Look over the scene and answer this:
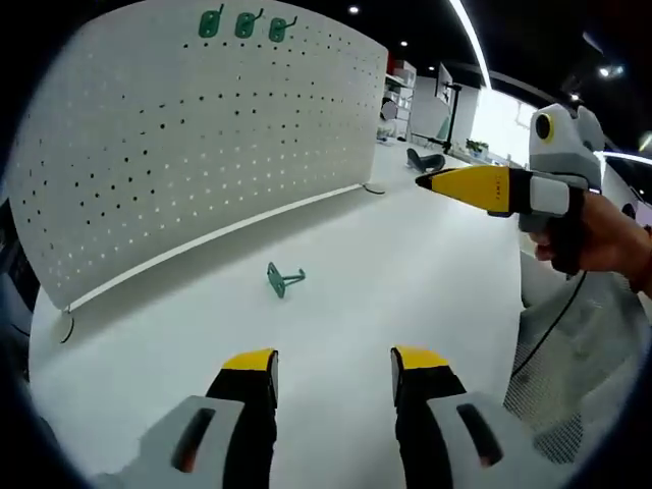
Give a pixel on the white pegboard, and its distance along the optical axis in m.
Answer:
[195, 142], 0.205 m

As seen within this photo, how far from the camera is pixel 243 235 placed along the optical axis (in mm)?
308

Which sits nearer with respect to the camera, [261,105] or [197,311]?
[197,311]

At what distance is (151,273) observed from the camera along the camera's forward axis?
21.6 centimetres

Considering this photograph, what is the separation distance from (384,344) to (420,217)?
0.312 metres

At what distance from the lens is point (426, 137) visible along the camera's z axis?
172.6 cm

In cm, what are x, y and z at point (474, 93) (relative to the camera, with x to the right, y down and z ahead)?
(343.7, -376.4, 326.6)

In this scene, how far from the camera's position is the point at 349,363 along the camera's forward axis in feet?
0.558

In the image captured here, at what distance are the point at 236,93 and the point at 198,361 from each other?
0.309 metres

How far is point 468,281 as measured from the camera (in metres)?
0.269

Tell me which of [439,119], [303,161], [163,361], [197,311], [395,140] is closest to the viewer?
[163,361]

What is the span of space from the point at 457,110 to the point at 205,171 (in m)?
5.761

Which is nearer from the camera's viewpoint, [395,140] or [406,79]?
[395,140]

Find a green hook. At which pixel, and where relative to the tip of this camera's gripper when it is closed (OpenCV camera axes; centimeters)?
[282,278], offset (-4.7, -2.1, 9.2)

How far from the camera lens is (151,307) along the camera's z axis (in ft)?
0.584

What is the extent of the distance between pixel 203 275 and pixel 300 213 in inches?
8.01

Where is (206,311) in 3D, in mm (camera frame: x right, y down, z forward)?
(-132, 65, 193)

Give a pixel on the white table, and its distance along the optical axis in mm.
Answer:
(408, 265), 289 mm

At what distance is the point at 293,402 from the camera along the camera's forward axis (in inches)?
5.35

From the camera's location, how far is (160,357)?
138mm
